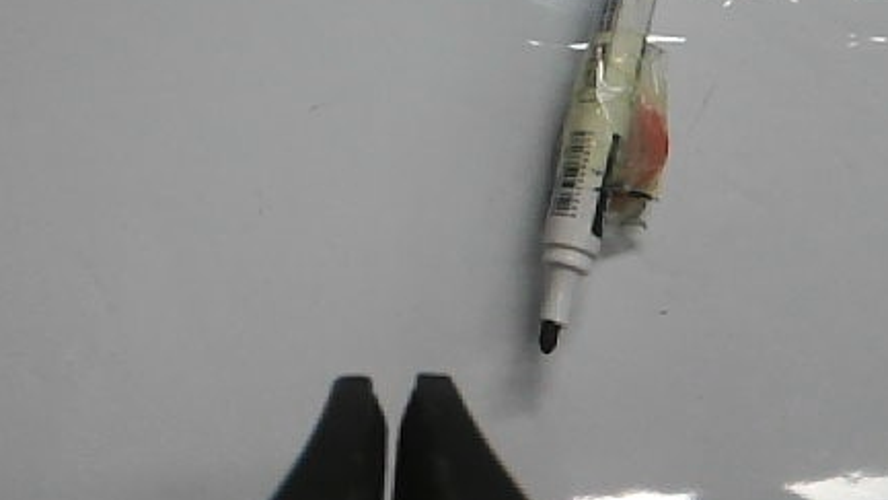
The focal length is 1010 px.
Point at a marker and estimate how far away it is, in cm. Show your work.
Position in the image: (599, 118)
Edge pixels: (570, 104), (630, 119)
Size in the image = √((630 - 570)² + (119 - 104)²) = 62 px
True size ≈ 1.6 cm
Distance from the camera = focal length · true size / size in the image = 1010 · 1.6 / 62 = 26.1 cm
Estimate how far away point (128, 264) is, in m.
0.29
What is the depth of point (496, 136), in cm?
29.3
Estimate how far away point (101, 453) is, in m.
0.27
